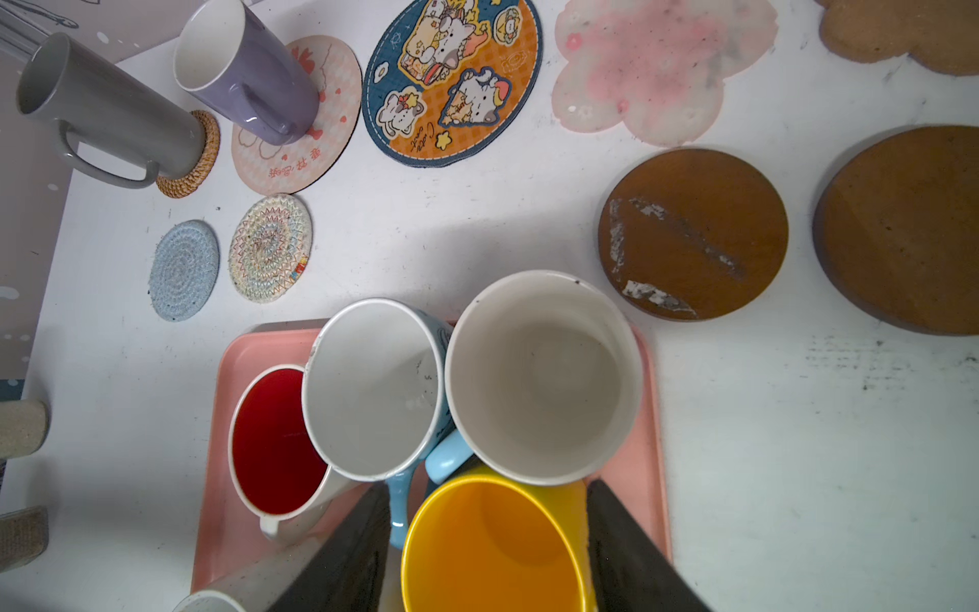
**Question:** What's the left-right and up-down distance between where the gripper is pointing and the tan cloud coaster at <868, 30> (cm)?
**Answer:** Right: 23.8 centimeters, then up: 13.4 centimeters.

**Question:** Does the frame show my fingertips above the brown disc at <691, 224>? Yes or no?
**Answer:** No.

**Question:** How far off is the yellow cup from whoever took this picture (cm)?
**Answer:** ~19.9 centimeters.

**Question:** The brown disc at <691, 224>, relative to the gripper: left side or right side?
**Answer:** Right.

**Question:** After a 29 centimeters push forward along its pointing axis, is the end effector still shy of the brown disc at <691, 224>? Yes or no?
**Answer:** No.

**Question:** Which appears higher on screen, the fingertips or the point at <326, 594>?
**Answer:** The fingertips.

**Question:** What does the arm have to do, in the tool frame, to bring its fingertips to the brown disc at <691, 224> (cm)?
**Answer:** Right: 13.2 centimeters, then up: 3.0 centimeters, then forward: 16.0 centimeters.

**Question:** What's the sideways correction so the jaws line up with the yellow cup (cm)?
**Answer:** Left: 0.6 centimeters.

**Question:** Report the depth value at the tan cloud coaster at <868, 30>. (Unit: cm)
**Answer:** ~21.5 centimeters.

